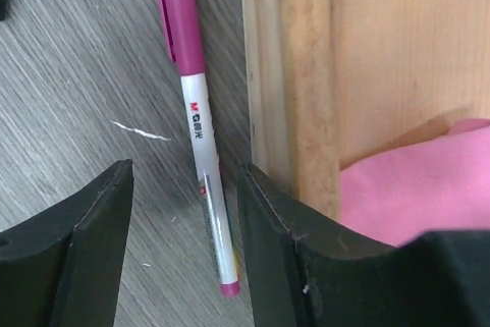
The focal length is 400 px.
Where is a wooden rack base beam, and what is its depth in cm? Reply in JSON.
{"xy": [287, 26], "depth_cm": 11.8}
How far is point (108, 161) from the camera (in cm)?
17.0
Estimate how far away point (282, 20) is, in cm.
11.9
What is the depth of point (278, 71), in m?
0.13
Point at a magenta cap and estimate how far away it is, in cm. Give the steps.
Location: (184, 26)
Opposite edges: (162, 23), (198, 17)
Size in pixels = sqrt((198 - 162)^2 + (23 - 17)^2) = 36 px
True size: about 1.5 cm
Depth = focal length * true size / size in pixels = 400 * 1.5 / 36 = 16.7 cm
